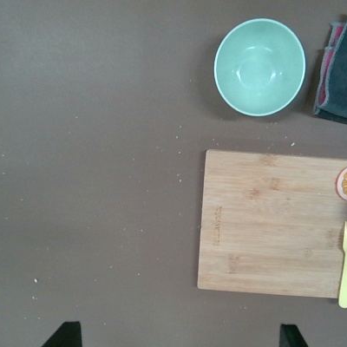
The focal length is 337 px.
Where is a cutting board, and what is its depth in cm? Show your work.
Location: (274, 221)
Edges: (302, 296), (312, 157)
Apparent size = √((312 - 302)² + (296 - 157)²) = 139 px
Real size ≈ 23.7 cm
Distance = focal length · real size / apparent size = 337 · 23.7 / 139 = 57.5 cm
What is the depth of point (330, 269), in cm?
56.1
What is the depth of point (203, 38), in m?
0.479
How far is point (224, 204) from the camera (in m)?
0.534
